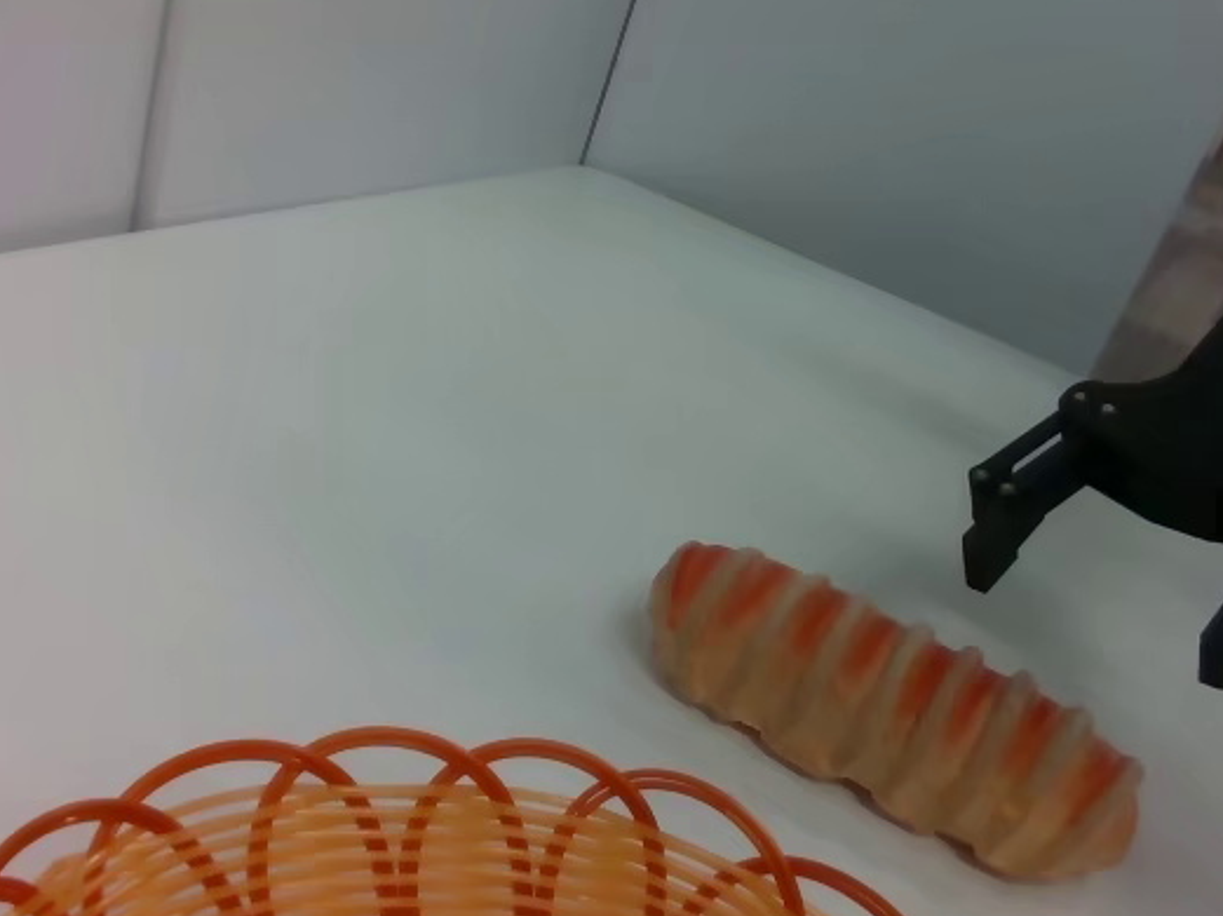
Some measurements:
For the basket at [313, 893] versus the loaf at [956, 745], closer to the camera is the basket.
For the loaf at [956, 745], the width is 4.6 centimeters.
